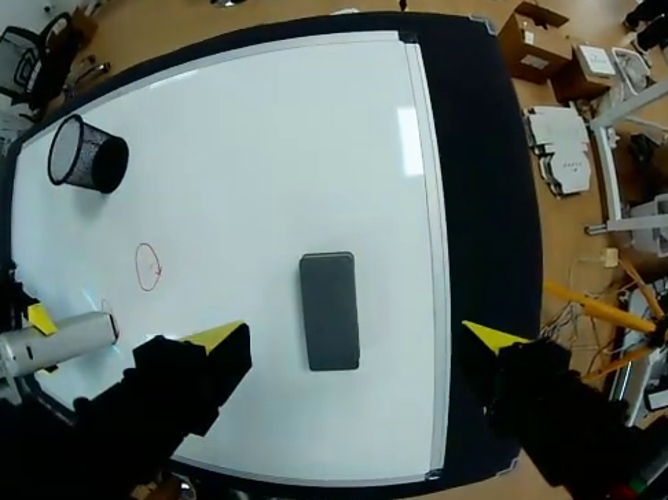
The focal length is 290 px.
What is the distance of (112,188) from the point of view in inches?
12.08

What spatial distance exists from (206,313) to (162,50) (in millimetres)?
1661

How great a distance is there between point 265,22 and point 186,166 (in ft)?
4.215

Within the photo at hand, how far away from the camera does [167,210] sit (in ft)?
0.998

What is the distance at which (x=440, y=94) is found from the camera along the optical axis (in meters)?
0.277

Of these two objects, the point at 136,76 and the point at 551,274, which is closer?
the point at 136,76

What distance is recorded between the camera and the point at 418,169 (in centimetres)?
28.2

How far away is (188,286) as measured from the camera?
30.4 cm

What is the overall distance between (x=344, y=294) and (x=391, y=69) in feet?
0.829

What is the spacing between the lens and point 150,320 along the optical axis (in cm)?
31.1

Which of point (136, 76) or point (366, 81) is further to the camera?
point (136, 76)

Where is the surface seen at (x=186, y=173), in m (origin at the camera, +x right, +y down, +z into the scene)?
(-0.175, -0.086, 0.301)

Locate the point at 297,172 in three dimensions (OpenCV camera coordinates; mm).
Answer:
(-38, -80, 291)

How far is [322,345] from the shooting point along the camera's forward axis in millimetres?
258

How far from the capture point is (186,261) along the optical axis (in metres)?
0.304

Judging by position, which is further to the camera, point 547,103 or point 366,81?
point 547,103

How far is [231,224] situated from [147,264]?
0.434ft
